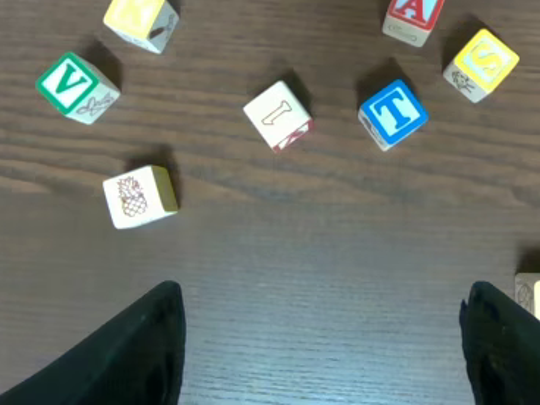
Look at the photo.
Quick check: width of the yellow block at x=487, y=59?
[A] 29 mm
[B] 18 mm
[A] 29 mm
Depth of the yellow block at x=487, y=59 from the viewer?
[A] 288 mm
[B] 140 mm
[C] 68 mm
[A] 288 mm
